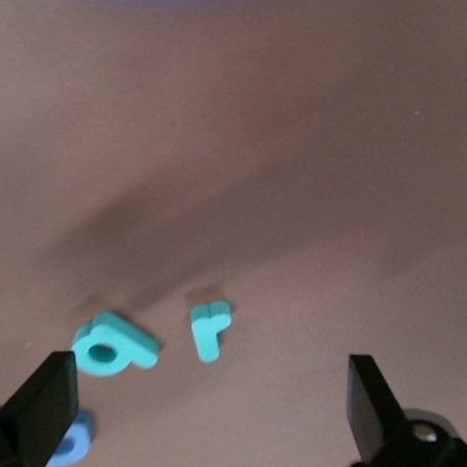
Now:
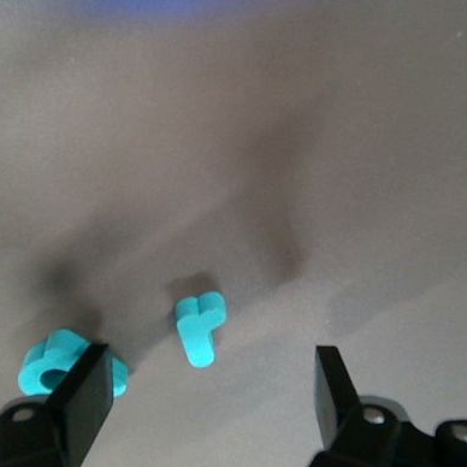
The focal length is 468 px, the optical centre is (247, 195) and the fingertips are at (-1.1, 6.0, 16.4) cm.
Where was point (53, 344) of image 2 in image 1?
[98, 323]
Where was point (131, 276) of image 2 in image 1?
[162, 264]
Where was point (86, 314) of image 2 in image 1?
[124, 299]
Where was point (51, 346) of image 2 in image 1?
[96, 324]
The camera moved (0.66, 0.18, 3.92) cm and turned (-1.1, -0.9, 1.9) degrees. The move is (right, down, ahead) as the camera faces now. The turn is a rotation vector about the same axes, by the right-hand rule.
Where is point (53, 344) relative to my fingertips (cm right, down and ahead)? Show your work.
Same point in image 1: (98, 323)
Lens distortion: small
With the camera's turn undone = (98, 323) rotated by (1.1, 0.9, -1.9) degrees = (111, 317)
Disparity in x = 111 - 53 = 58 px
Pixels from centre = 111 - 247 = -136 px
Depth = (focal length * move right - pixels from centre * move ahead) / disparity = (468 * 0.66 - (-136) * 3.92) / 58 = (308.88 - (-533.12)) / 58 = 842 / 58 = 14.5 cm
Right of the camera = (x - centre x) * depth / focal length = (53 - 247) * 14.5 / 468 = -6.0 cm
Down from the camera = (y - centre y) * depth / focal length = (344 - 195) * 14.5 / 468 = 4.6 cm
From the fingertips = (right, down, depth) - fingertips = (-6.0, 4.6, 14.5) - (-1.1, 6.0, 16.4) = (-4.9, -1.4, -1.9) cm
If I closed now, would that point be between the fingertips? maybe
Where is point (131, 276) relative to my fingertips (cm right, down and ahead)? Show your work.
Same point in image 1: (162, 264)
Lens distortion: small
With the camera's turn undone = (162, 264) rotated by (1.1, 0.9, -1.9) degrees = (172, 257)
Disparity in x = 172 - 131 = 41 px
Pixels from centre = 172 - 247 = -75 px
Depth = (focal length * move right - pixels from centre * move ahead) / disparity = (468 * 0.66 - (-75) * 3.92) / 41 = (308.88 - (-294)) / 41 = 602.88 / 41 = 14.7 cm
Right of the camera = (x - centre x) * depth / focal length = (131 - 247) * 14.7 / 468 = -3.6 cm
Down from the camera = (y - centre y) * depth / focal length = (276 - 195) * 14.7 / 468 = 2.5 cm
From the fingertips = (right, down, depth) - fingertips = (-3.6, 2.5, 14.7) - (-1.1, 6.0, 16.4) = (-2.5, -3.5, -1.7) cm
If I closed now, would that point be between the fingertips? no
